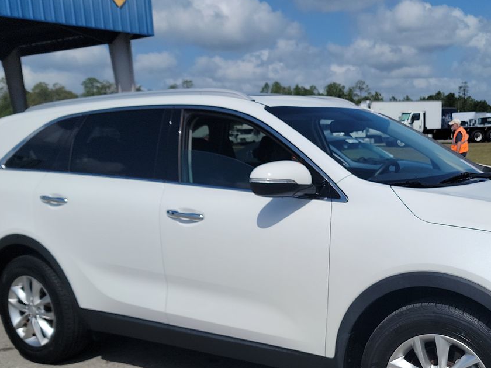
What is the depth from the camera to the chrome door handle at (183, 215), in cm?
330.1
